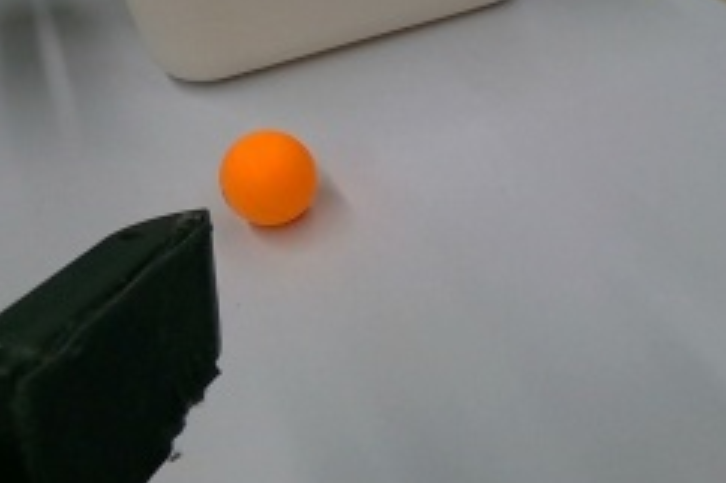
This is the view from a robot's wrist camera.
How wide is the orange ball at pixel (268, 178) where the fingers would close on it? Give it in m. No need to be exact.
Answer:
0.04 m
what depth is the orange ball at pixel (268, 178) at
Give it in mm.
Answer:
259 mm
